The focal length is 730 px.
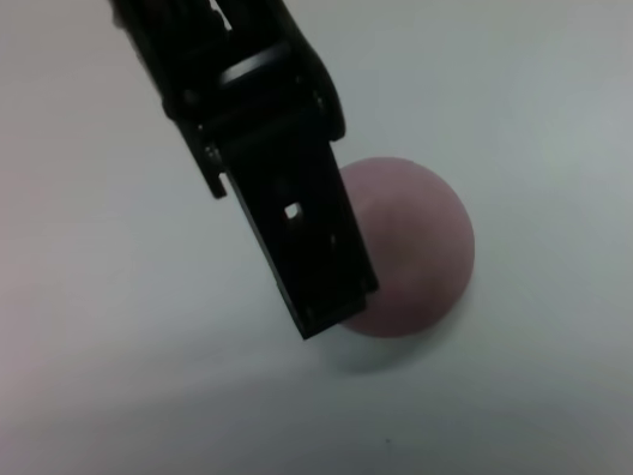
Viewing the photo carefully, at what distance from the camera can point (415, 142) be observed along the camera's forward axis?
331 millimetres

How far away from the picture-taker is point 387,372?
0.32 m

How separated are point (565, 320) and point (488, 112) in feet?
0.32

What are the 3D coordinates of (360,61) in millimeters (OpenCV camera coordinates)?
(20, -81, 342)

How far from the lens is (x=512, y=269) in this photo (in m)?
0.31

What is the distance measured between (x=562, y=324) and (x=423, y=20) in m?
0.15

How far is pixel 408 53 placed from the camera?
0.34 metres

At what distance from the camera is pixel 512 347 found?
30.6 centimetres

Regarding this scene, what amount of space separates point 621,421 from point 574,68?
149 millimetres

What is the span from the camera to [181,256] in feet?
1.12

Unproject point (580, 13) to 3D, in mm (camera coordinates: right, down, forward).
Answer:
(114, -96, 318)

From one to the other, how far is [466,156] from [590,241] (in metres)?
0.06

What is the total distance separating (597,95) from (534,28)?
0.134 feet

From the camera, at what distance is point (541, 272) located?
307 mm

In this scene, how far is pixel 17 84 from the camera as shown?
376 millimetres

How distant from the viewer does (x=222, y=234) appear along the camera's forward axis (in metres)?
0.34

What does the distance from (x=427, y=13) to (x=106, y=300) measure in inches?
7.87

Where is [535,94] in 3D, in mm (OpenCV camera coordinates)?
(95, -62, 320)
